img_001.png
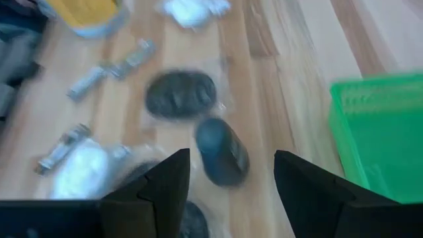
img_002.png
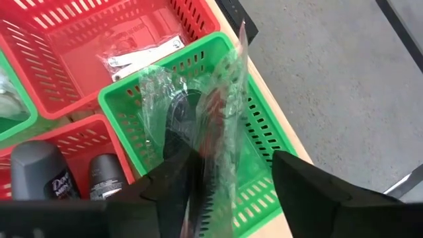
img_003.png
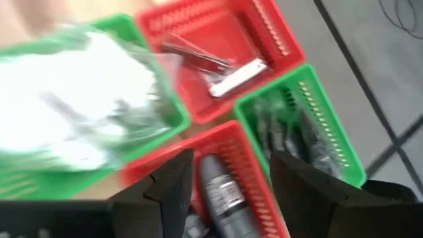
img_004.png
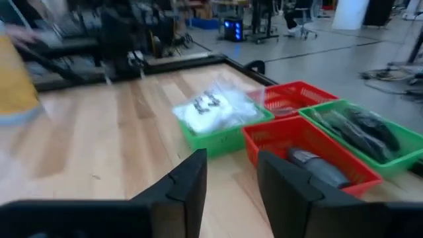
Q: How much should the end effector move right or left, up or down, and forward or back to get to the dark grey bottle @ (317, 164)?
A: right 0.13 m, down 0.10 m, forward 0.15 m
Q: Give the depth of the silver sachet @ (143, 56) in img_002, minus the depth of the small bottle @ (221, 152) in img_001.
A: 0.07 m
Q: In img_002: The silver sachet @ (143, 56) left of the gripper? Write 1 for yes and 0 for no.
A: 1
